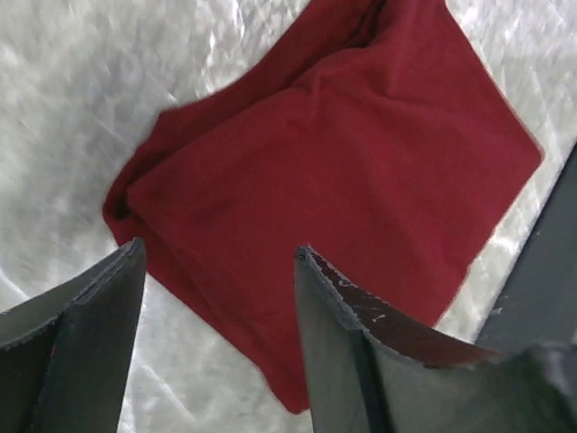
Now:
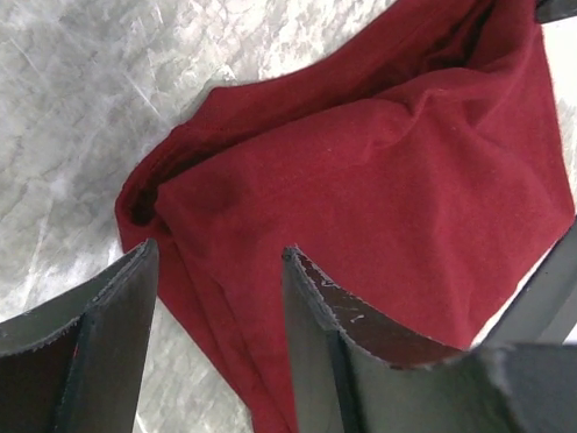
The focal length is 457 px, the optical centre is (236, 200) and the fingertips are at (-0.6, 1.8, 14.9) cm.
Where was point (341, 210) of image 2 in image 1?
[286, 182]
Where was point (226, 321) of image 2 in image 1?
[215, 292]
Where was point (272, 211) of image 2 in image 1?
[225, 193]
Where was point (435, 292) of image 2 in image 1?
[396, 239]
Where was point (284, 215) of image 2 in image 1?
[235, 195]
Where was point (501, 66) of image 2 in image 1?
[382, 39]
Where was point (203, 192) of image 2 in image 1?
[163, 187]
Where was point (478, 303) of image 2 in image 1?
[452, 244]
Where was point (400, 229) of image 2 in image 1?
[347, 190]
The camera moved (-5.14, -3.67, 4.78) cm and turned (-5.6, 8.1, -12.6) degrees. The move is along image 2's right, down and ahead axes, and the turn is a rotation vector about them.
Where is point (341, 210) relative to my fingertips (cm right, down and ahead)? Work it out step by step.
Same point in image 1: (286, 182)
Lens distortion: small
Corrected for the turn = (286, 182) rotated by (5.6, -8.1, 12.6) degrees = (229, 142)
Parallax in x = 229 - 341 = -112 px
Pixels from centre = 229 - 236 = -7 px
Depth = (focal length × move right - pixels from centre × move ahead) / parallax = (457 × (-5.14) - (-7) × 4.78) / (-112) = (-2348.98 - (-33.46)) / (-112) = -2315.52 / (-112) = 20.7 cm
Right of the camera = (x - centre x) × depth / focal length = (341 - 236) × 20.7 / 457 = 4.8 cm
Down from the camera = (y - centre y) × depth / focal length = (210 - 200) × 20.7 / 457 = 0.5 cm
Offset = (right, down, depth) - fingertips = (4.8, 0.5, 20.7) - (-0.6, 1.8, 14.9) = (5.4, -1.3, 5.8) cm
If I closed now, would that point be between the fingertips? no
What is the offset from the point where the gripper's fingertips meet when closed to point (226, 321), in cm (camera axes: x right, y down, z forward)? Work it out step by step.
Same point in image 1: (215, 292)
Lens distortion: small
Corrected for the turn = (215, 292) rotated by (5.6, -8.1, 12.6) degrees = (136, 234)
Parallax in x = 136 - 226 = -90 px
Pixels from centre = 136 - 236 = -100 px
Depth = (focal length × move right - pixels from centre × move ahead) / parallax = (457 × (-5.14) - (-100) × 4.78) / (-90) = (-2348.98 - (-478)) / (-90) = -1870.98 / (-90) = 20.8 cm
Right of the camera = (x - centre x) × depth / focal length = (226 - 236) × 20.8 / 457 = -0.5 cm
Down from the camera = (y - centre y) × depth / focal length = (321 - 200) × 20.8 / 457 = 5.5 cm
Offset = (right, down, depth) - fingertips = (-0.5, 5.5, 20.8) - (-0.6, 1.8, 14.9) = (0.1, 3.7, 5.9) cm
If I closed now, would that point be between the fingertips? no
